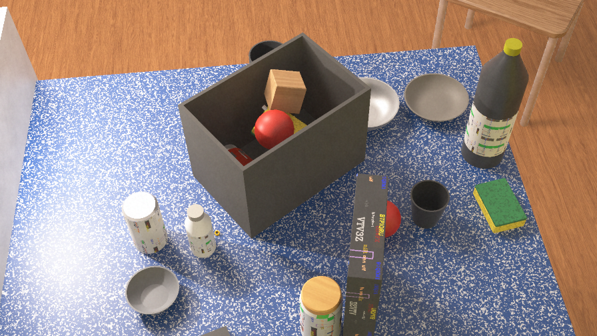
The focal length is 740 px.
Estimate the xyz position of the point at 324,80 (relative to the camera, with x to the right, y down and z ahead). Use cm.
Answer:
(5.3, -17.7, 149.5)

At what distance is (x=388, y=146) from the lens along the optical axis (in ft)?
5.183

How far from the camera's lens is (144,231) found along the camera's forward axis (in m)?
1.361

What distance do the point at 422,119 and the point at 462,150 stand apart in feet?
0.391

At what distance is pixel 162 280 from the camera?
1384 millimetres

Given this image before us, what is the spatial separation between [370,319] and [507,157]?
21.97 inches

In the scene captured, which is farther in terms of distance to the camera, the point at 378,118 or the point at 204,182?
the point at 378,118

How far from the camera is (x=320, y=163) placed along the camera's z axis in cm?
143.7

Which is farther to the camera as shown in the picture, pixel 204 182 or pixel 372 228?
pixel 204 182

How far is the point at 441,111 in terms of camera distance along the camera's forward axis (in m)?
1.631

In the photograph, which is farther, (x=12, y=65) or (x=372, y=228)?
(x=12, y=65)

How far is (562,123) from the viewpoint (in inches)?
106.53

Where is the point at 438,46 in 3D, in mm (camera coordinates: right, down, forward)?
(499, -435, 2648)

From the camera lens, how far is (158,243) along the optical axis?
4.624ft

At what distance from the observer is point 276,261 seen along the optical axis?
1414mm

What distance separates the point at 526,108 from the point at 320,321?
167.7 centimetres

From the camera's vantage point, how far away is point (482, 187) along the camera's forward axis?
1476mm

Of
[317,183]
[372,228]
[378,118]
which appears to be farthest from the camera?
[378,118]

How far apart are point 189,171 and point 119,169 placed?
14.8 centimetres

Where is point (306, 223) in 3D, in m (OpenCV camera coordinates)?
(0.015, 0.110, 1.465)

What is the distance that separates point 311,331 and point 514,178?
560 mm

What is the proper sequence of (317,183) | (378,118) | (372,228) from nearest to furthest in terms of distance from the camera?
(372,228) → (317,183) → (378,118)

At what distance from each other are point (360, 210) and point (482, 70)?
0.418 meters
